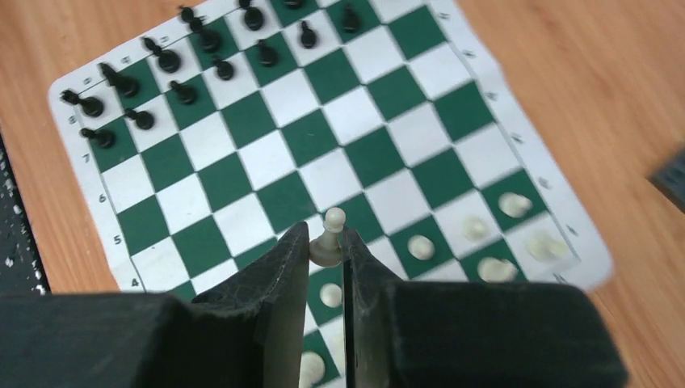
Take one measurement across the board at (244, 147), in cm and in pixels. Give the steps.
Physical span ≈ 37.7 cm
Endpoints: (67, 152), (542, 141)
Span in the image = √((542 − 67)² + (152 − 141)²) = 475 px
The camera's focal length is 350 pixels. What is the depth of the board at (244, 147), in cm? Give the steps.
Depth = focal length × physical span ÷ span in the image = 350 × 37.7 ÷ 475 = 27.8 cm
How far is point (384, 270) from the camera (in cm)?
9.5
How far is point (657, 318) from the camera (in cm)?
23.1
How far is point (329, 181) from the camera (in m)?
0.262
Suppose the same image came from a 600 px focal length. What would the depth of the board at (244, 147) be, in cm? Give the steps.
Depth = focal length × physical span ÷ span in the image = 600 × 37.7 ÷ 475 = 47.6 cm
